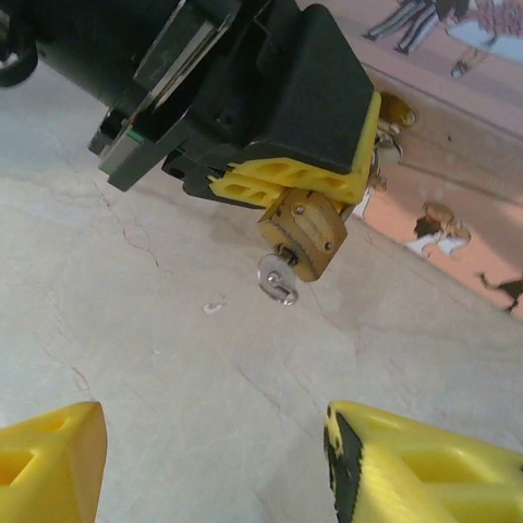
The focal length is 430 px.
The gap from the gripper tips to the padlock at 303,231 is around 3.2 inches.
